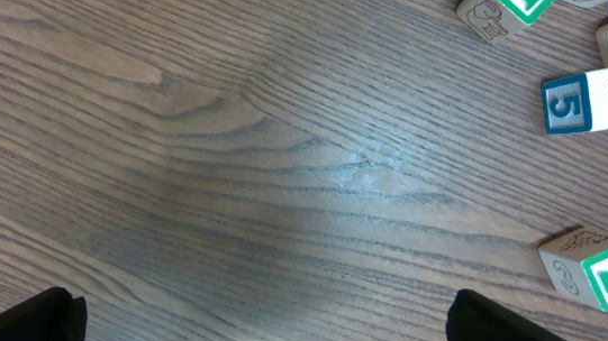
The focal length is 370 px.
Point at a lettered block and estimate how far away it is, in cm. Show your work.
Location: (574, 255)
Edges: (574, 231), (574, 298)
Size in pixels = 298 - 231 = 67 px
Actual size: about 3.8 cm
Depth = focal length * actual size / size in pixels = 370 * 3.8 / 67 = 21.0 cm
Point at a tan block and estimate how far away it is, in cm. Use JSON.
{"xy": [482, 12], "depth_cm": 19.2}
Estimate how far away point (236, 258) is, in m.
0.22
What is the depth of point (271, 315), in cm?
22.3
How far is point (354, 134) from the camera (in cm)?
21.4
